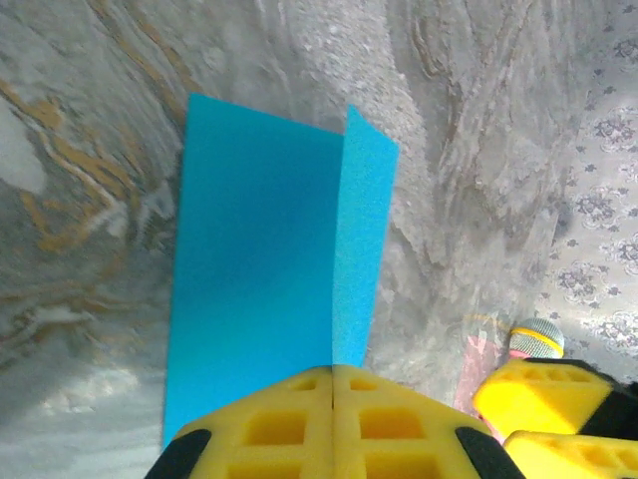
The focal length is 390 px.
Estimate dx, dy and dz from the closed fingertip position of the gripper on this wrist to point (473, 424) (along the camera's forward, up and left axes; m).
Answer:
(-0.030, 0.005, -0.023)

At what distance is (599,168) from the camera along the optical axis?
578 millimetres

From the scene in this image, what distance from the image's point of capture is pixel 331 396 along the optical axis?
0.073 meters

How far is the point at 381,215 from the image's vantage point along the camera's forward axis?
170mm

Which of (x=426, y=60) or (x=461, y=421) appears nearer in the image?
(x=461, y=421)

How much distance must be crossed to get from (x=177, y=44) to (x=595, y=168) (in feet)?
2.177

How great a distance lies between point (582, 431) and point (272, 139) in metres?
0.205

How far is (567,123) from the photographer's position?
1.441 feet

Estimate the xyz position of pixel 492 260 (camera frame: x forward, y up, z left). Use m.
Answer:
(0.324, -0.017, -0.140)

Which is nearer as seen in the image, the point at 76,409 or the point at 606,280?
the point at 76,409

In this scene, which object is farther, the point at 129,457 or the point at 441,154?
the point at 441,154

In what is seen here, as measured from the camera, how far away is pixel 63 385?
0.086 metres

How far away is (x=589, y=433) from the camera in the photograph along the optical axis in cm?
19.1

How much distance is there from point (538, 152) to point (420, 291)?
235 mm

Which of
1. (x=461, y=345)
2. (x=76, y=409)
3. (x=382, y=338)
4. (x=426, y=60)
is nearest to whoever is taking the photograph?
(x=76, y=409)

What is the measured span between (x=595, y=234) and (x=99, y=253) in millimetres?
672

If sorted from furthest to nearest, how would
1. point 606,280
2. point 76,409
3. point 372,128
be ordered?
point 606,280
point 372,128
point 76,409

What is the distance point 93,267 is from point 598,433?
233 mm

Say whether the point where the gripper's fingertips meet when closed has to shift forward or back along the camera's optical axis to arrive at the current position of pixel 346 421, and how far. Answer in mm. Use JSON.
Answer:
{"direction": "back", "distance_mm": 28}

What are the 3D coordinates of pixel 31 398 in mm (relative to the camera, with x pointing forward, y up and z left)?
(82, -34, 62)

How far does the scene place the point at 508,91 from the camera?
269mm

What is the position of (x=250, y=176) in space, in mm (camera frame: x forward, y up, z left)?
(111, 18, 21)

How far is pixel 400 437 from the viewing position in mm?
71

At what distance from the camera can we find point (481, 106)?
23.8 cm

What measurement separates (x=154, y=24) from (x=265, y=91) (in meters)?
0.034

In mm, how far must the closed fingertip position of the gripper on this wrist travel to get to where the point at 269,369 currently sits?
45

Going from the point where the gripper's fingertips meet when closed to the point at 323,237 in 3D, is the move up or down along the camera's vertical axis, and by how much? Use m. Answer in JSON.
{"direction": "up", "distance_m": 0.036}
